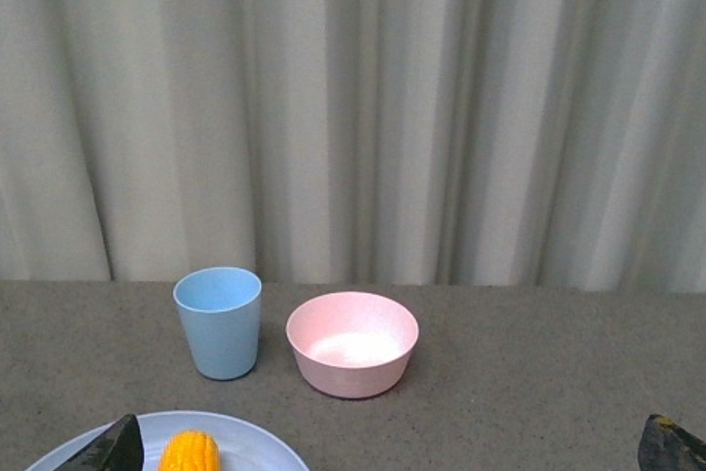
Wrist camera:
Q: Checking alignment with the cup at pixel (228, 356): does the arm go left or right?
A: The answer is left.
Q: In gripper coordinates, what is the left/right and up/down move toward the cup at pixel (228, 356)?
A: Move the gripper 3.9 inches left and 9.7 inches down.
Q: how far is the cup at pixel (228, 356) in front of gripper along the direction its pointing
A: Around 14.2 inches forward.
